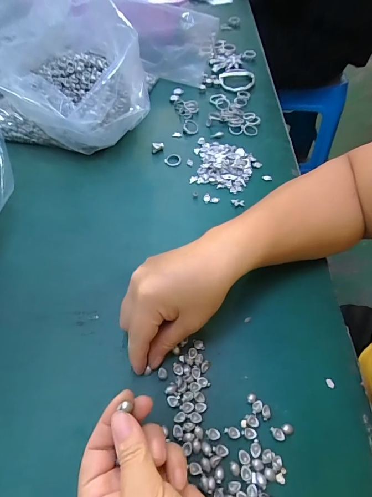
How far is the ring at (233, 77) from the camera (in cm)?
54.0
